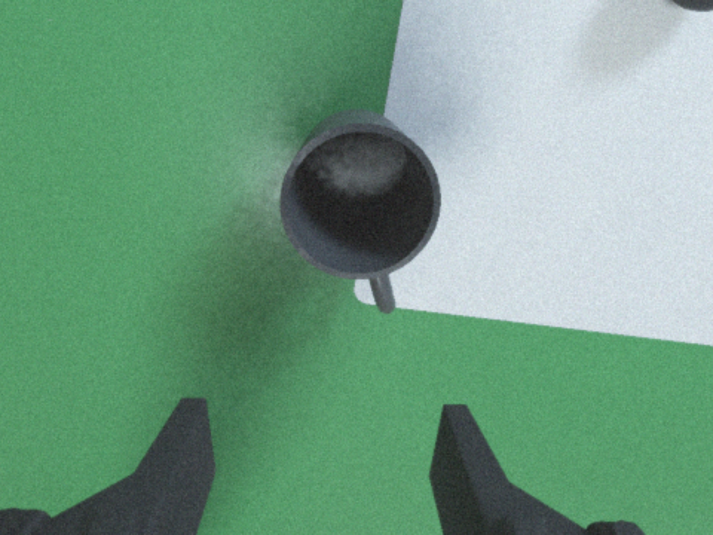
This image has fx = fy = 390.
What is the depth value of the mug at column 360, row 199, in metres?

I'd estimate 0.232 metres.

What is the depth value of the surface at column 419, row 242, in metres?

I'd estimate 0.167 metres.

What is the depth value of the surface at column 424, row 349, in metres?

I'd estimate 0.288 metres.

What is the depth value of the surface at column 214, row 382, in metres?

I'd estimate 0.296 metres.

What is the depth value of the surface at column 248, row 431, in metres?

I'd estimate 0.320 metres.

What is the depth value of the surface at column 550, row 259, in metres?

I'd estimate 0.258 metres.

